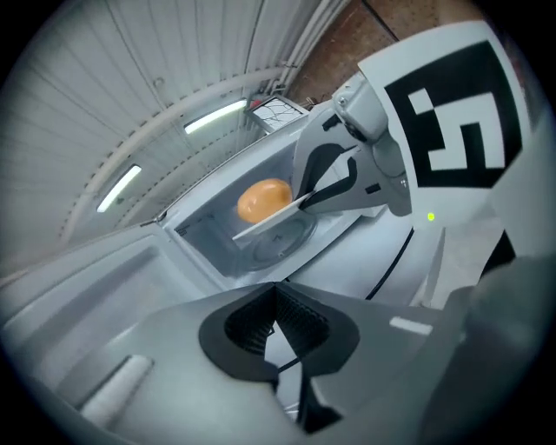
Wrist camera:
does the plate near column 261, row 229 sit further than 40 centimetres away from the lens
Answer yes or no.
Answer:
No.
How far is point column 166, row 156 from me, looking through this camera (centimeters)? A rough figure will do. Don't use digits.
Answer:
Two hundred ten centimetres.
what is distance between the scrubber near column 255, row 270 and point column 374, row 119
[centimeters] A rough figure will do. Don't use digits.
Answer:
Not found.
